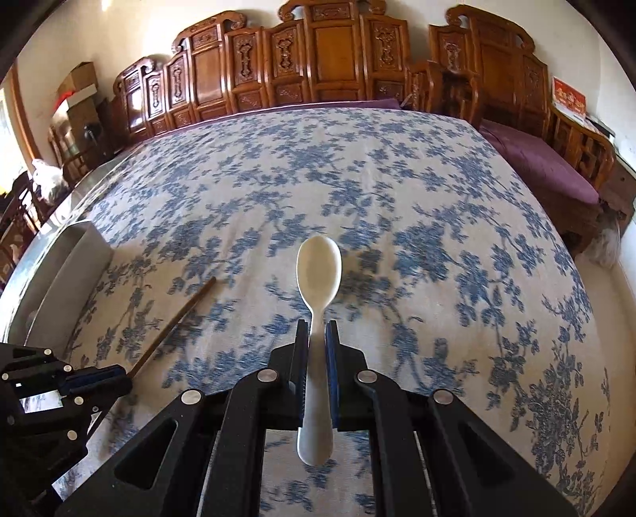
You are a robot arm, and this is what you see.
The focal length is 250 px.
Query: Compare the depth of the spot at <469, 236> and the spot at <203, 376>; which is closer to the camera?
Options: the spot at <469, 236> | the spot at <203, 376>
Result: the spot at <203, 376>
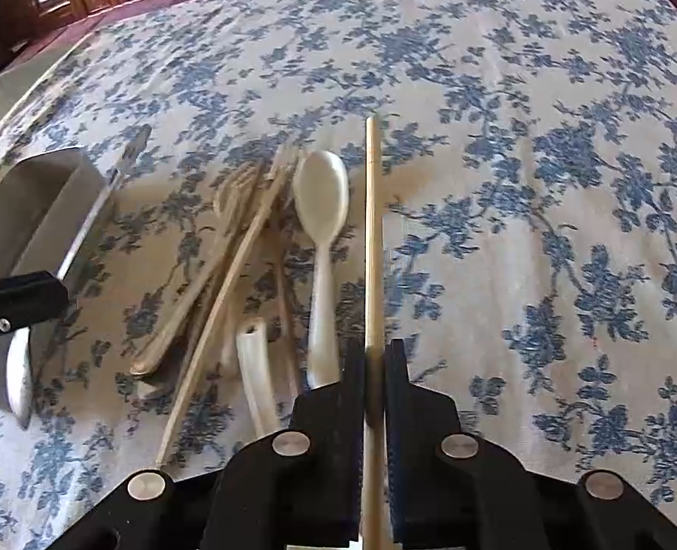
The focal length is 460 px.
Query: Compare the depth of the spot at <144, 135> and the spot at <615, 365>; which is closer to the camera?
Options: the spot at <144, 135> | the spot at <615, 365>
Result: the spot at <615, 365>
